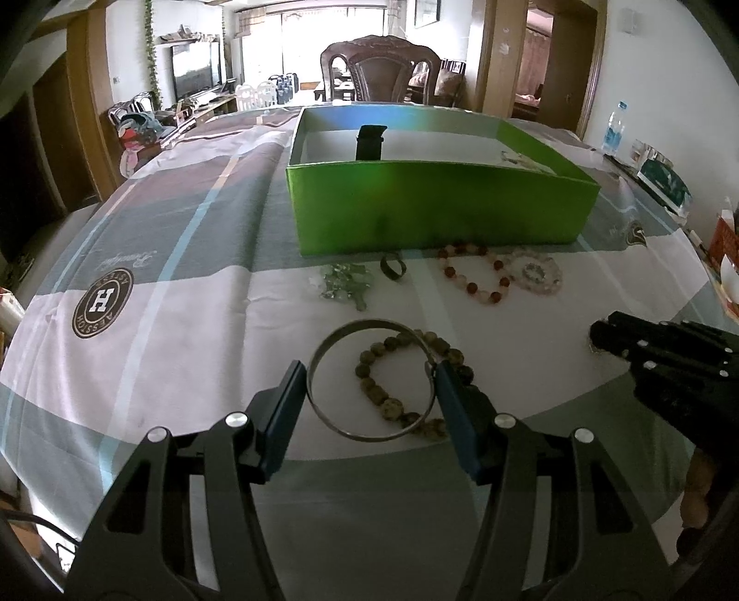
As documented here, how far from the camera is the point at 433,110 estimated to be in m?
0.307

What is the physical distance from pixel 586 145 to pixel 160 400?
106.2 centimetres

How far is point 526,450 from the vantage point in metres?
0.059

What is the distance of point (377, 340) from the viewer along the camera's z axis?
16.2 cm

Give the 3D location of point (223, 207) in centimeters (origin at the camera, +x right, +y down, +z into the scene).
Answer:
(-15.1, -8.8, 25.7)

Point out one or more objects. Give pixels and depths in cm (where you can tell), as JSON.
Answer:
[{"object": "bench", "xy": [184, 323], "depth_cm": 16.1}, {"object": "bangle", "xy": [369, 383]}, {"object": "round brown-and-white emblem", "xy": [103, 303]}, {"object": "box", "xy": [439, 208], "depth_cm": 19.1}, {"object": "counter", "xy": [184, 301], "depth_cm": 17.5}]

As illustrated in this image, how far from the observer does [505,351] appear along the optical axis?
0.519ft

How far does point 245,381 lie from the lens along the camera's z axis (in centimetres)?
14.0

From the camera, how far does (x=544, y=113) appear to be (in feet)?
7.643

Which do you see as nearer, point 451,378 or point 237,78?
point 451,378

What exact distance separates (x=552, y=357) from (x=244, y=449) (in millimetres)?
177

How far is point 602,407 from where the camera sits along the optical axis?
127mm

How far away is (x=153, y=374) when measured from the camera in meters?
0.134

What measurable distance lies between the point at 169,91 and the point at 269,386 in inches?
169.81

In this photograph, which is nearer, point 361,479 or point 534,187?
point 361,479

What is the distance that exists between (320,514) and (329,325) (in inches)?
4.17

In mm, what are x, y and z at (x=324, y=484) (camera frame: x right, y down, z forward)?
(-21, 87, 107)

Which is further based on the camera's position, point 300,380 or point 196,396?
point 196,396
